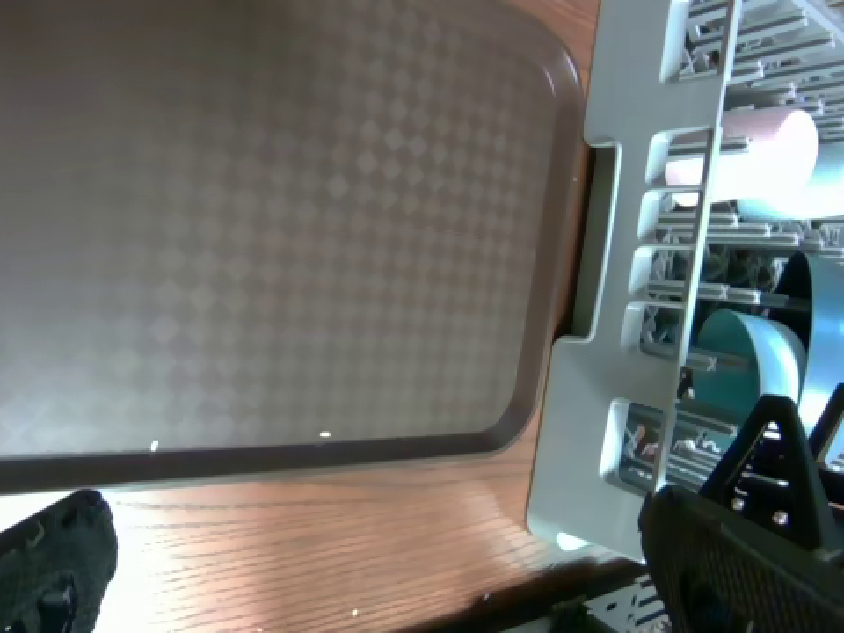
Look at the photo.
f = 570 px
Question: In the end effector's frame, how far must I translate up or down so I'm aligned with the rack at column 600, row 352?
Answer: Down by 13.3 centimeters.

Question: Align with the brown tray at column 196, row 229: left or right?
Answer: Left.

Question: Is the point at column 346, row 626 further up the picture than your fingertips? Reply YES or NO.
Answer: NO.

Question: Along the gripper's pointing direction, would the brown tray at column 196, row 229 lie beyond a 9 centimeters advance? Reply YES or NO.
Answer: YES.

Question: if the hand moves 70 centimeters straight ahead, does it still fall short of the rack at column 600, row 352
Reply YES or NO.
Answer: NO.

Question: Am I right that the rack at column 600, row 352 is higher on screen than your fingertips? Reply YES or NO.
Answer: YES.

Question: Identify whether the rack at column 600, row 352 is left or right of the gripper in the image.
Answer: Right.

